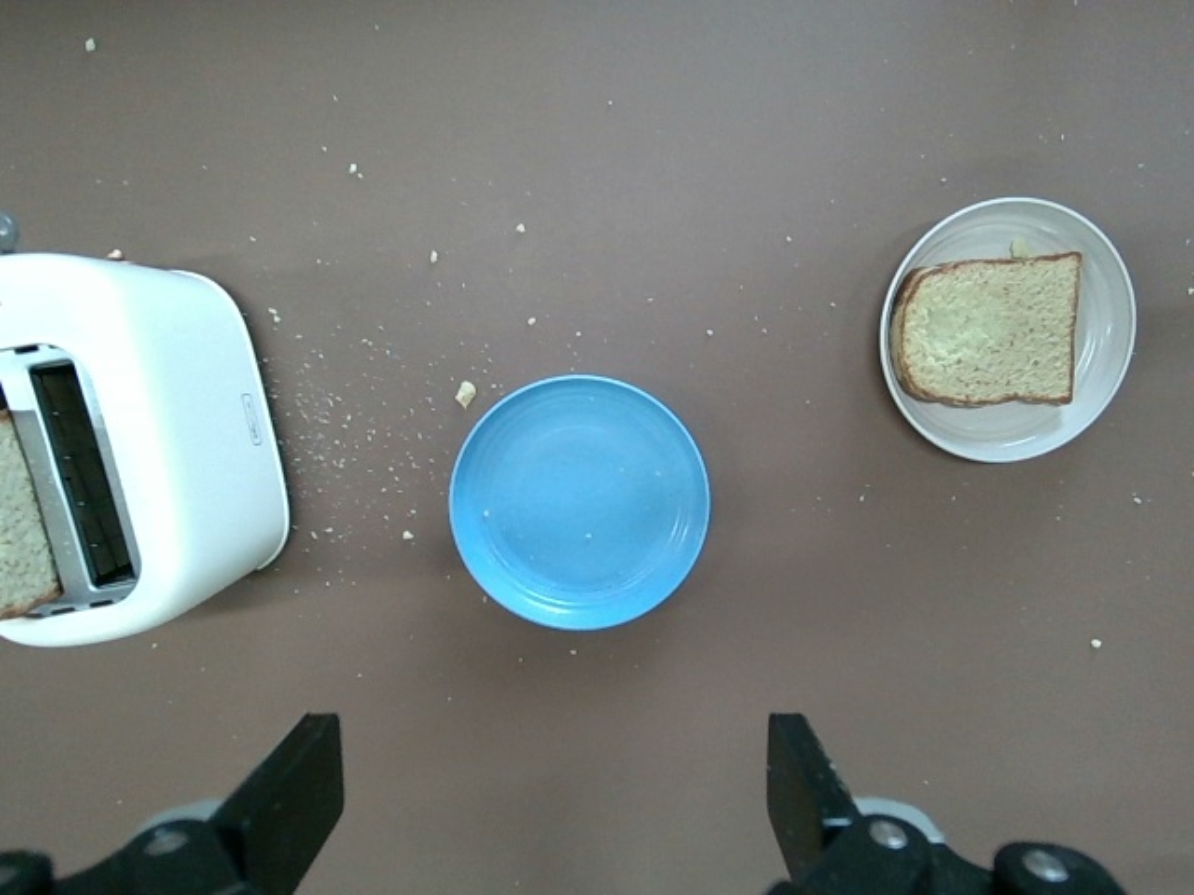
> how wide the blue plate is in mm? Use a full sentence.
Width-wise, the blue plate comes in at 200 millimeters.
> What is the distance between the camera and the toaster in mm? Use a full sentence.
In camera coordinates, the toaster has a depth of 414 millimeters.
> Measure the blue plate at (x=579, y=500) to the toaster at (x=168, y=429), straight line. I need it in mm. Use a full sentence.
The direct distance between the blue plate and the toaster works out to 283 millimeters.
